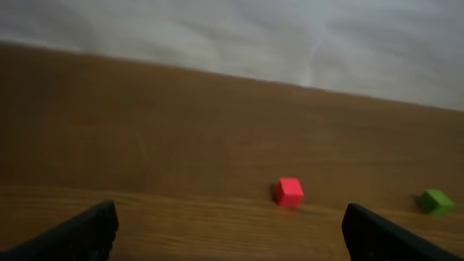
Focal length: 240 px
Tell me the width of the red cube @ <288, 191> in the real world. A rough figure will do.
Best guess: 0.03 m.

What's the distance to the red cube @ <288, 191> from the camera position? A rough figure will do.
The depth is 0.30 m.

